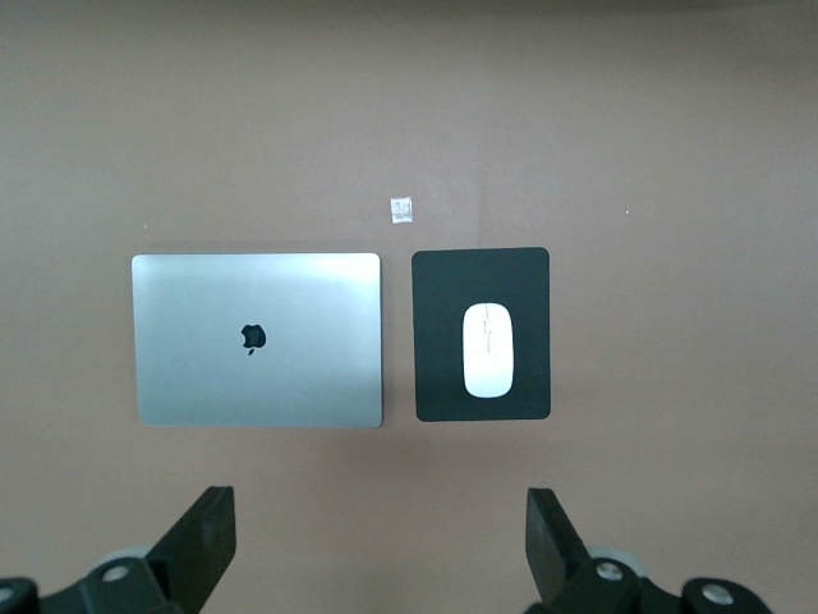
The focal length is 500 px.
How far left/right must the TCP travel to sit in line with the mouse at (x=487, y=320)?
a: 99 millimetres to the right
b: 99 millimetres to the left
a
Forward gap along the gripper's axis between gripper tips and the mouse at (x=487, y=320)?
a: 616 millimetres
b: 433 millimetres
b
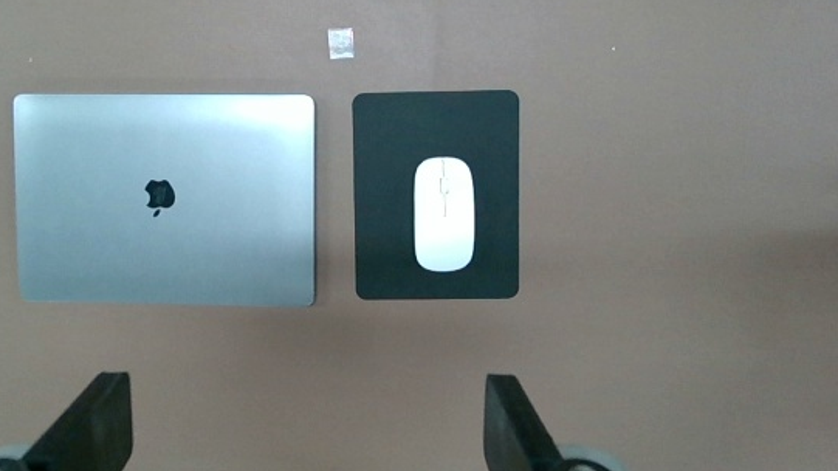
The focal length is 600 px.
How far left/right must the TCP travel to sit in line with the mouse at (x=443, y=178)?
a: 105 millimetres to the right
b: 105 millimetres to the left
a
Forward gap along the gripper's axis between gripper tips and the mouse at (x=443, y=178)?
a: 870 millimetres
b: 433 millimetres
b
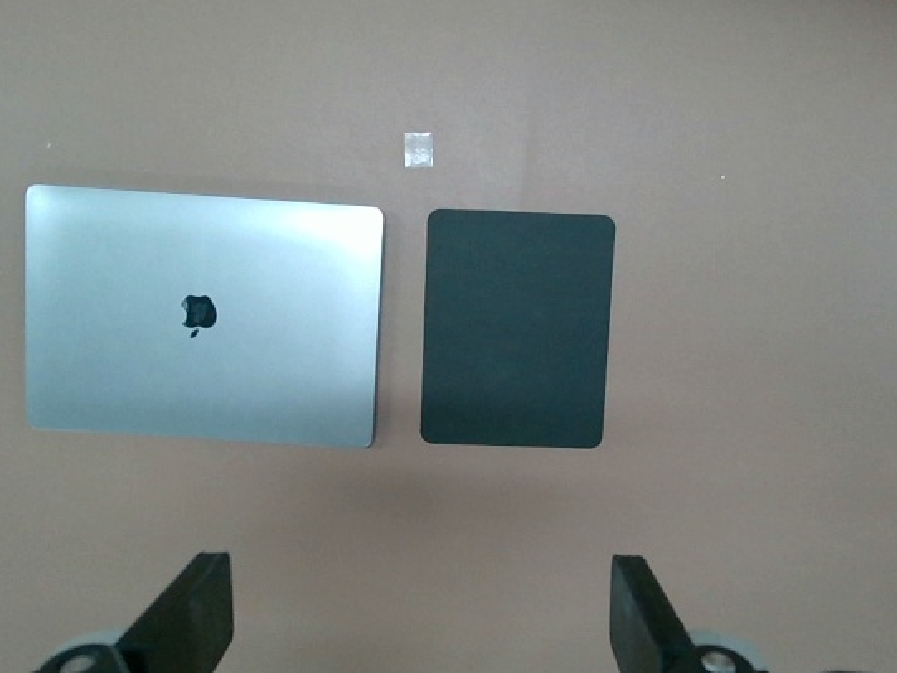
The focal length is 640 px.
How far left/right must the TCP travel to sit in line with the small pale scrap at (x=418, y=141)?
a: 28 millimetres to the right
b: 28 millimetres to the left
b
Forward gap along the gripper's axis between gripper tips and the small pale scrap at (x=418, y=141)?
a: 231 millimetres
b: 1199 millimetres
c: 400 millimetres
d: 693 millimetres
c
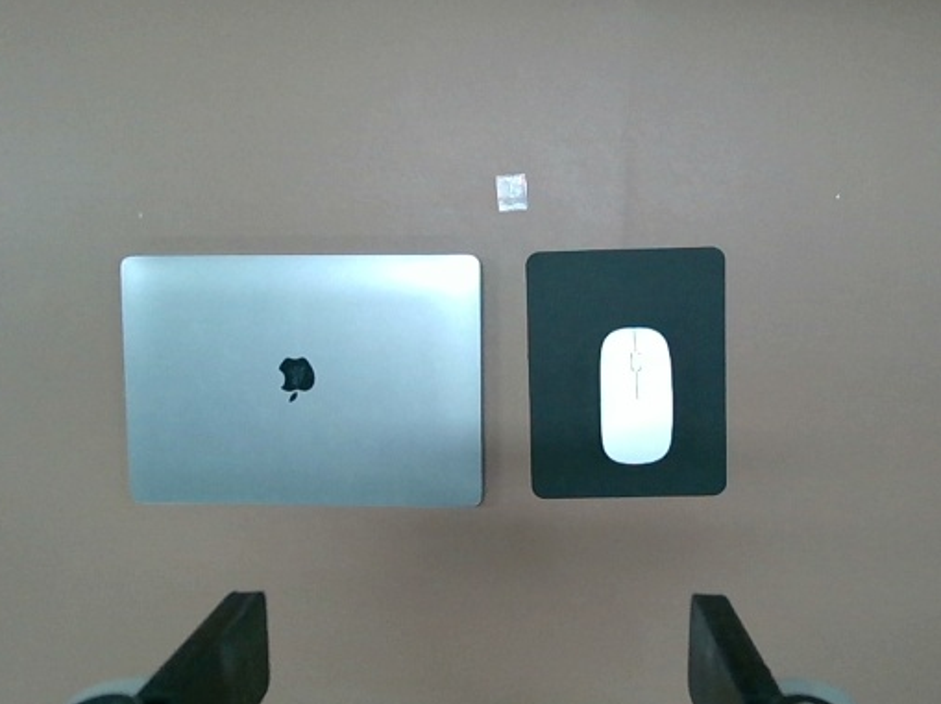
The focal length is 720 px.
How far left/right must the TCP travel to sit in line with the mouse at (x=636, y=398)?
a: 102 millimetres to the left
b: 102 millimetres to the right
b
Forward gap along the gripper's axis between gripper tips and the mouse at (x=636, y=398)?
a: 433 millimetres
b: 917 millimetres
a
